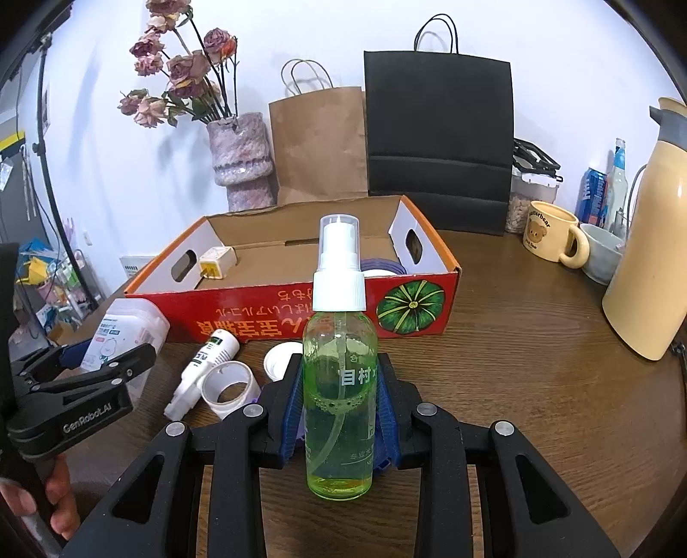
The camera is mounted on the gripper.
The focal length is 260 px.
**How broad is the green spray bottle?
A. 2.9 centimeters
B. 1.5 centimeters**
A

**Could you work out the distance between the white tube located at (x=202, y=369) and the green spray bottle located at (x=340, y=386)?
A. 14.5 centimeters
B. 8.9 centimeters**
A

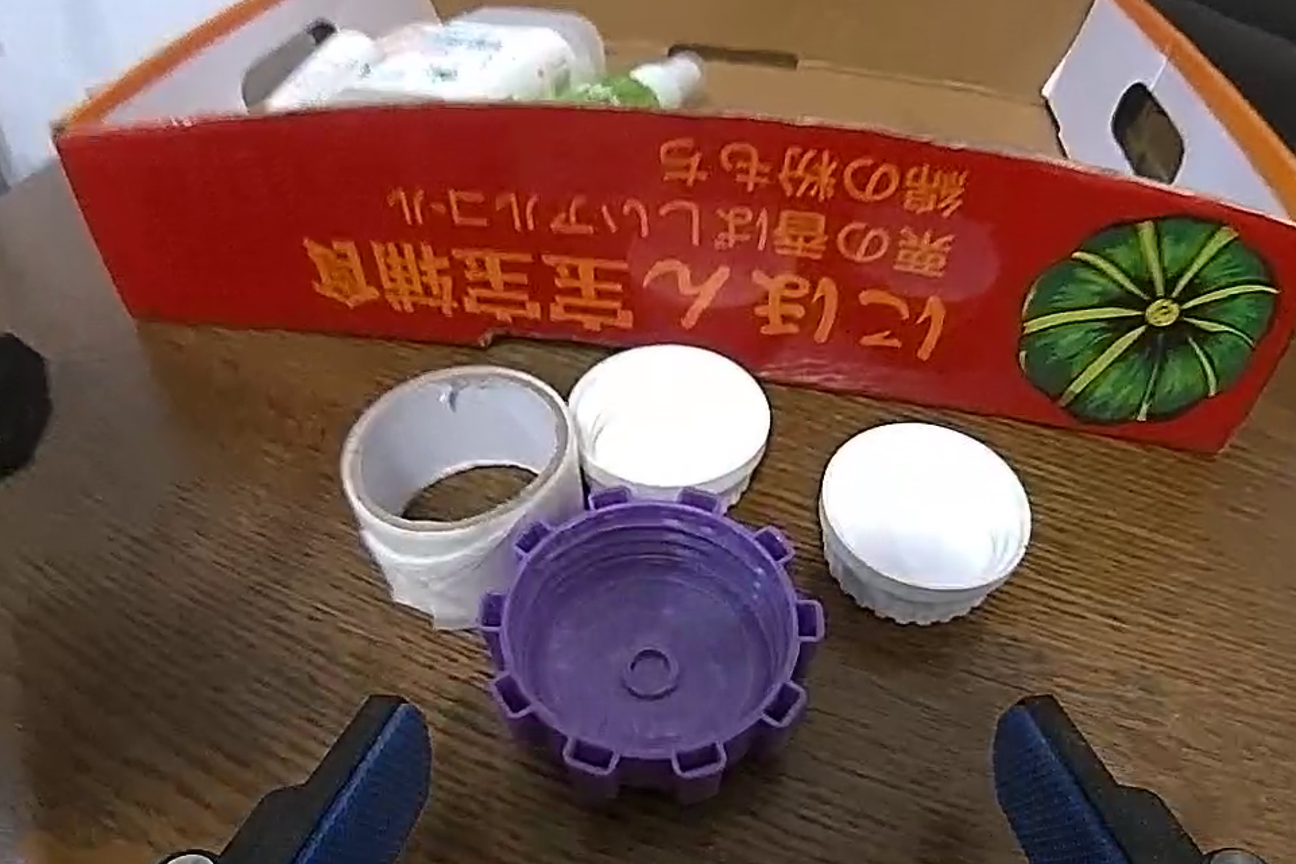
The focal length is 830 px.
**How broad is the purple notched lid?
A. 2.6 centimeters
B. 0.7 centimeters
C. 1.3 centimeters
D. 5.1 centimeters**
D

**Could you work out the distance between the red cardboard box located at (x=670, y=263) and the purple notched lid located at (x=649, y=646)?
A. 8.1 centimeters
B. 4.7 centimeters**
A

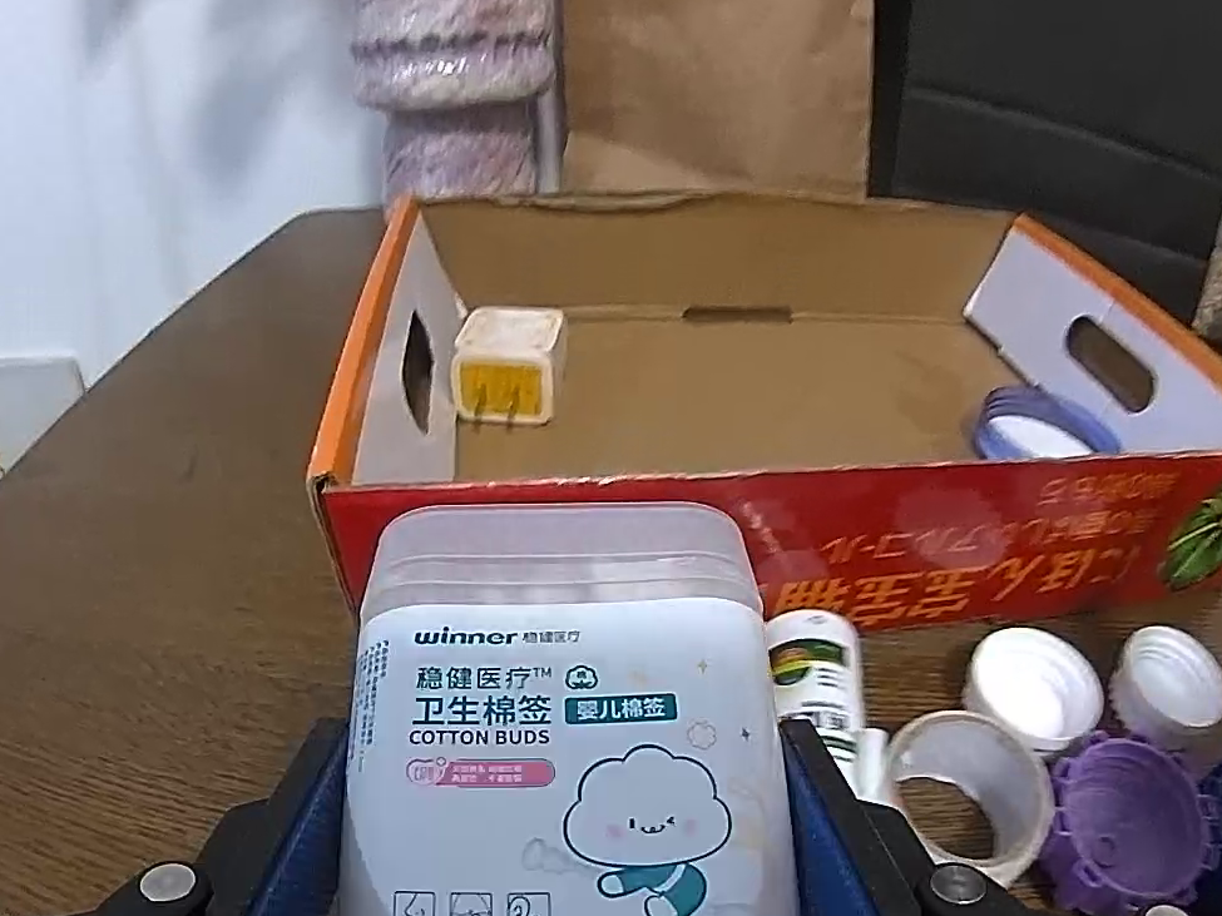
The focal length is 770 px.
**How broad is the yellow-white plug?
A. 0.4 centimeters
B. 4.0 centimeters
C. 0.9 centimeters
D. 1.9 centimeters**
B

**Could you work out the distance between the purple-rimmed lid located at (x=1043, y=422) and the yellow-white plug located at (x=508, y=362)?
A. 16.6 centimeters
B. 24.3 centimeters**
B

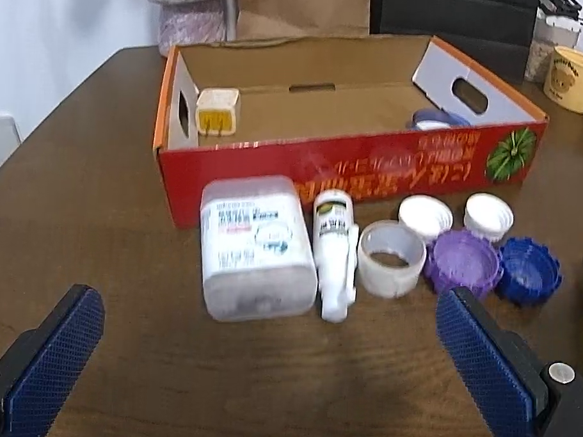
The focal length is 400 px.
**How broad is the white jar?
A. 12.0 centimeters
B. 6.1 centimeters
C. 23.6 centimeters
D. 3.1 centimeters**
B

**Could you work out the distance between the white jar located at (x=256, y=256) and the slim white bottle located at (x=334, y=250)?
A. 2.5 centimeters
B. 20.6 centimeters
C. 10.3 centimeters
D. 5.1 centimeters**
D

